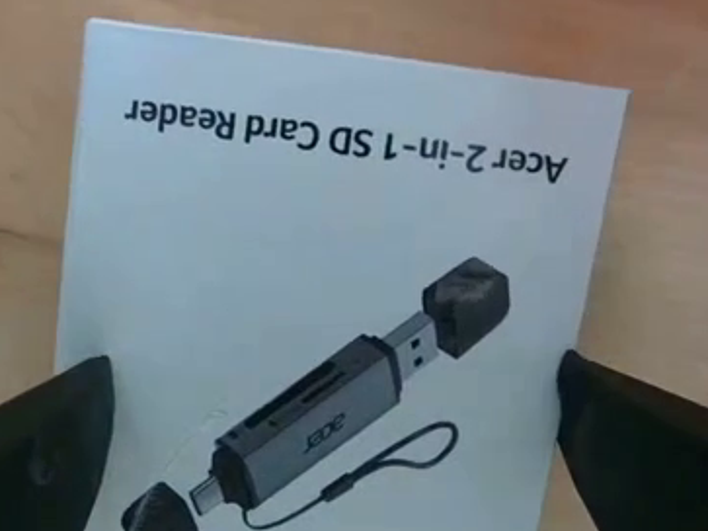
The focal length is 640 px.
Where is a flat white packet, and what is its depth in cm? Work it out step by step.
Position in the image: (330, 309)
Endpoints: (59, 327), (554, 391)
Size in pixels = sqrt((554 - 59)**2 + (391 - 327)**2) = 499 px
Physical size ~ 8.5 cm
Distance from the camera = focal length * physical size / size in pixels = 640 * 8.5 / 499 = 10.9 cm
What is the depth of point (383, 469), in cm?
11.0
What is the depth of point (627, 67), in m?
0.114
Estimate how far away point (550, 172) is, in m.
0.104
